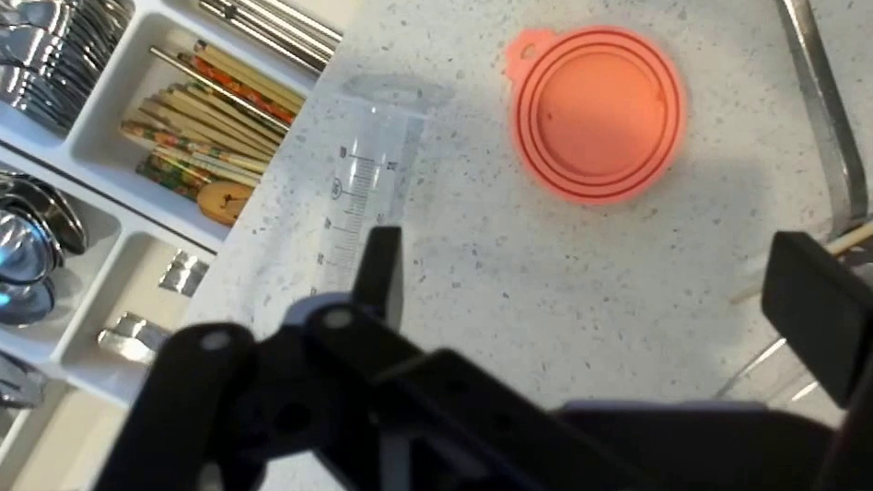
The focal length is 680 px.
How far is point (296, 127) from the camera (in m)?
0.34
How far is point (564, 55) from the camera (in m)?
0.34
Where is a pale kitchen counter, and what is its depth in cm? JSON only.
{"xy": [507, 309], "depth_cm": 36.6}
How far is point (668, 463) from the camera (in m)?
0.09
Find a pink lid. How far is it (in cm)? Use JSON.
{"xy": [598, 114], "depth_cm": 35.1}
